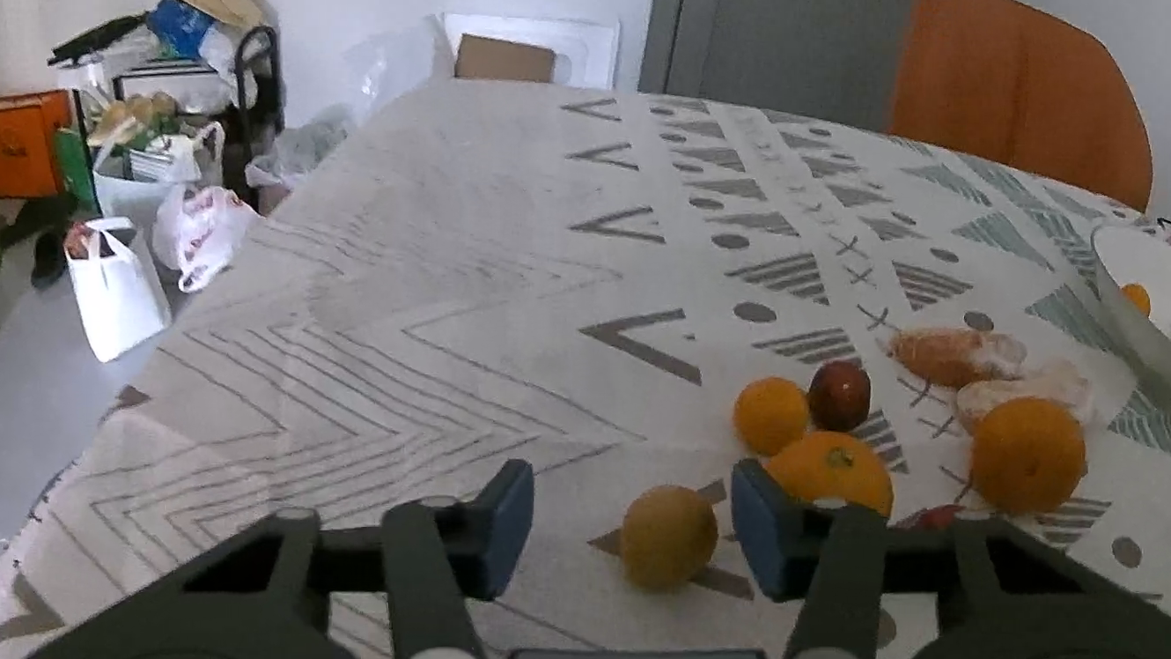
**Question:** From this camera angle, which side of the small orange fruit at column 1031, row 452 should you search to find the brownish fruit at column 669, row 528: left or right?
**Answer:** left

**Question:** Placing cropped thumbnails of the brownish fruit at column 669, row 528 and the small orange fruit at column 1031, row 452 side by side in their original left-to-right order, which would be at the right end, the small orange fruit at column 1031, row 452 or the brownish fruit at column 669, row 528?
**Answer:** the small orange fruit

